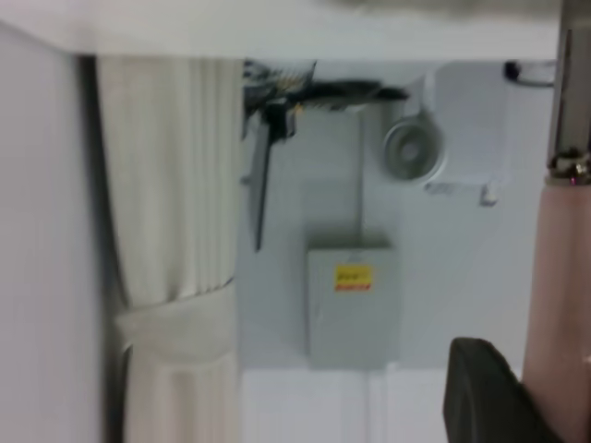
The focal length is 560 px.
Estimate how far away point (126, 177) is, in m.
0.69
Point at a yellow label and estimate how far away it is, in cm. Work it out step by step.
Pixel: (352, 277)
Endpoints: (334, 277), (372, 277)
Apparent span = 372 - 334 = 38 px
Actual span ~ 20.5 cm
Depth = focal length * actual span / apparent span = 560 * 20.5 / 38 = 302.1 cm
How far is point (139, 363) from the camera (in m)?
0.73
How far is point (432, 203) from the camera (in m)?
2.97
